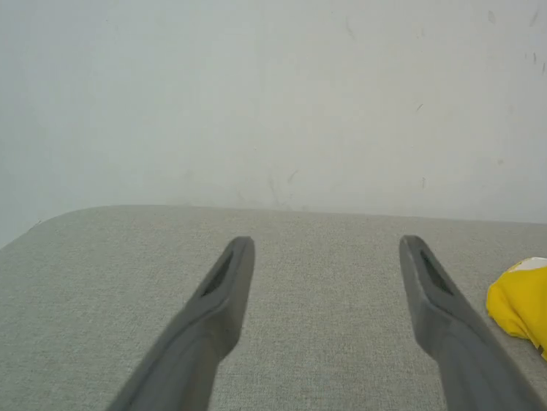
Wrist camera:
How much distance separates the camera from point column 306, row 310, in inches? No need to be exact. 12 inches
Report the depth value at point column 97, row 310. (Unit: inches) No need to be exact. 13 inches
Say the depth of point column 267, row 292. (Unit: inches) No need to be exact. 13 inches
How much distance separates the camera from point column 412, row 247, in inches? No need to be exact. 4 inches
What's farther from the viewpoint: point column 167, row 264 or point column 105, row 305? point column 167, row 264
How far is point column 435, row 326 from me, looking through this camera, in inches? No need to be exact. 3 inches
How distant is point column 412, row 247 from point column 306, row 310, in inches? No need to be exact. 9 inches
